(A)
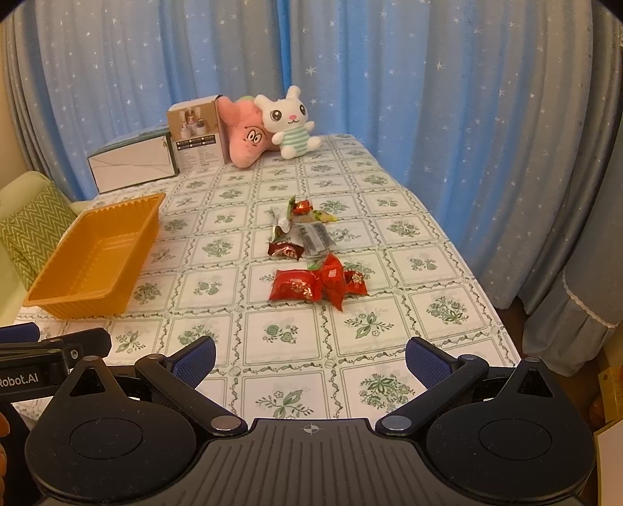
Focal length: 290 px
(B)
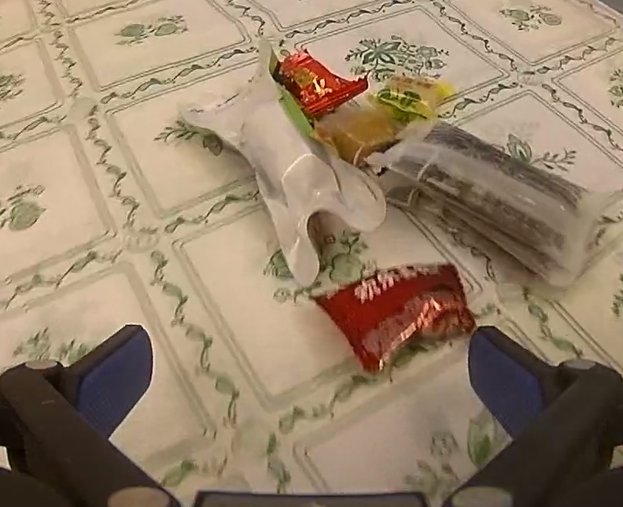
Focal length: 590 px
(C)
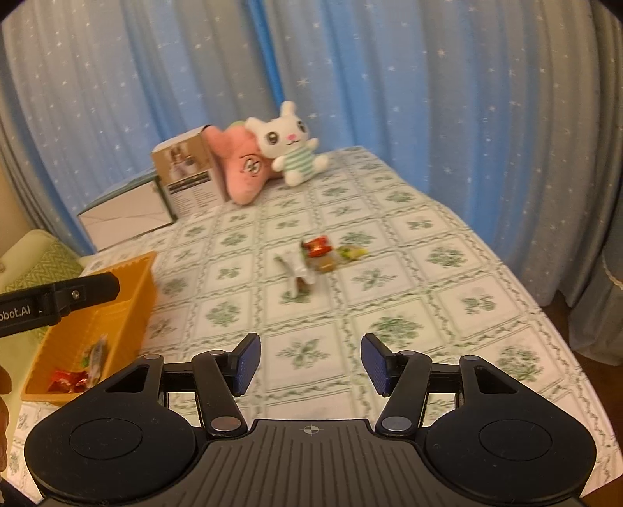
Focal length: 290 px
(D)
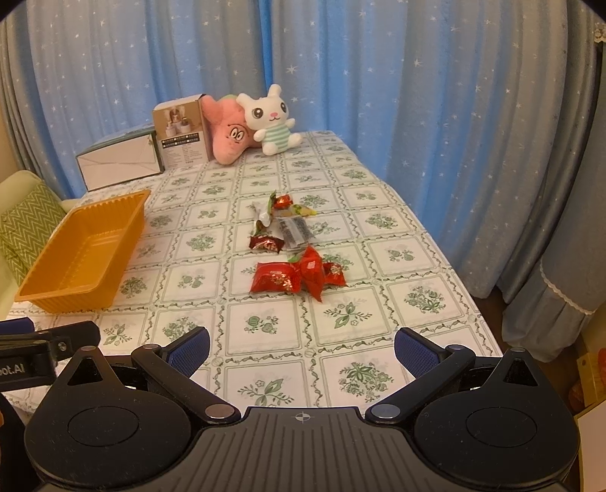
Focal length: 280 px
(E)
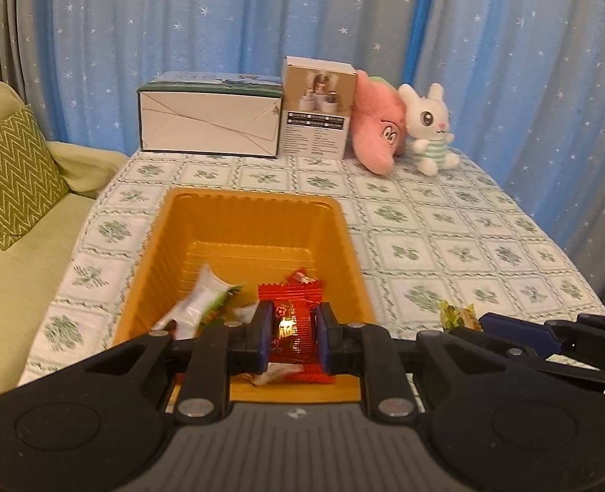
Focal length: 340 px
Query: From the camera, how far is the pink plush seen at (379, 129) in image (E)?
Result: around 64.6 centimetres
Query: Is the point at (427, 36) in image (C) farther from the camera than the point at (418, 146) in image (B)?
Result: yes
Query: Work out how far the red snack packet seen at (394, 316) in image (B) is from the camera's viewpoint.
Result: around 17.6 centimetres
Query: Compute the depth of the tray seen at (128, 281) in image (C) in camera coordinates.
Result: around 43.6 centimetres
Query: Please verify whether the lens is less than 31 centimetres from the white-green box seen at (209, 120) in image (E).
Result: no
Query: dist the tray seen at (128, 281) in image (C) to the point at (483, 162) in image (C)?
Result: around 101.3 centimetres
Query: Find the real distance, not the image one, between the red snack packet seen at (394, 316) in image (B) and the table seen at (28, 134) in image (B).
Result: around 18.5 centimetres
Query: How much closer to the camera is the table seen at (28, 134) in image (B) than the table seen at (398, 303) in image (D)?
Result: 9.0 centimetres
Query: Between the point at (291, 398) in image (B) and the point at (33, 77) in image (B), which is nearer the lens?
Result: the point at (291, 398) in image (B)
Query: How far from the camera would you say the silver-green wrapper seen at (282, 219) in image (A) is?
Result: around 46.4 centimetres
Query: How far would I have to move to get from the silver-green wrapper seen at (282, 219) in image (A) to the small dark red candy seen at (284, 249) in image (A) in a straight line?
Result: around 7.0 centimetres
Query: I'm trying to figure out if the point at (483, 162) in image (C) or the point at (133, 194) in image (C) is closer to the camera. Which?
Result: the point at (133, 194) in image (C)
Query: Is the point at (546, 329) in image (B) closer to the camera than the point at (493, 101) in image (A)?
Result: yes
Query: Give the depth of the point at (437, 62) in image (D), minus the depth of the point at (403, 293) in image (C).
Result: 32.8 centimetres
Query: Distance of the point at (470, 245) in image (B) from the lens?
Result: around 21.1 centimetres
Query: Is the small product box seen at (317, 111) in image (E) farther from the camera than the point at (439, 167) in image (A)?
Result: no
